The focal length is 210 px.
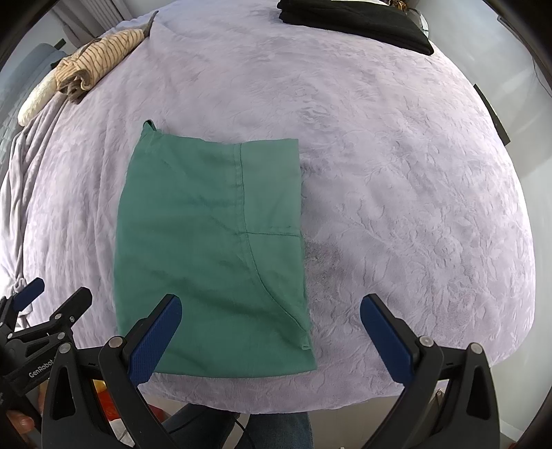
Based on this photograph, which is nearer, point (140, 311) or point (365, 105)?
point (140, 311)

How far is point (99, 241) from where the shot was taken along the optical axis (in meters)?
0.275

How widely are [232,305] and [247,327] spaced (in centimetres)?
2.9

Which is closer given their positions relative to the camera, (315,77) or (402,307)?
(402,307)

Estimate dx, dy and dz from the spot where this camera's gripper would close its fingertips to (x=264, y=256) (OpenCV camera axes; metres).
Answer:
(-0.009, -0.016, 0.088)

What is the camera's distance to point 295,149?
0.233 m

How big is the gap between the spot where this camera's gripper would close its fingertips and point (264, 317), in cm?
9.2

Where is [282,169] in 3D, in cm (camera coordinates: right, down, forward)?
(1.1, -7.7, 23.4)

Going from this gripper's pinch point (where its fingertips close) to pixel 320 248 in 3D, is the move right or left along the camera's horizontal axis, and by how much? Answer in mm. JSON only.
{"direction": "right", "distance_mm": 56}

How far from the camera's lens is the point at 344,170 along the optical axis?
0.268 metres

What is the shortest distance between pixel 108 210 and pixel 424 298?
1.640 ft

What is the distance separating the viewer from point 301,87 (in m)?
0.305

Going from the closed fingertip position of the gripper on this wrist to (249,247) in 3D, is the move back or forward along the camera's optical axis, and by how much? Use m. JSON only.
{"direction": "forward", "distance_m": 0.092}

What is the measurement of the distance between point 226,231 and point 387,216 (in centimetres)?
20.1

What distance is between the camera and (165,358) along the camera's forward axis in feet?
0.646

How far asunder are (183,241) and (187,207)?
41 mm

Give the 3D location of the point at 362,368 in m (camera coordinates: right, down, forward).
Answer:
(0.115, 0.166, 0.214)

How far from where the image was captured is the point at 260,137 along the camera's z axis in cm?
29.0

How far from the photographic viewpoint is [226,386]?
0.224 meters

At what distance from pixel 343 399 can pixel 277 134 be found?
0.389 meters

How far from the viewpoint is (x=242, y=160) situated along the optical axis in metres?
0.241

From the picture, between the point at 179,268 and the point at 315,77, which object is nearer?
the point at 179,268

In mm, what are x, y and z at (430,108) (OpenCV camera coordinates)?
(314, -255, 274)

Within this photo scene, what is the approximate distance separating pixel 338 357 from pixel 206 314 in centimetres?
16.5

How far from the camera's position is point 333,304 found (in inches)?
9.31
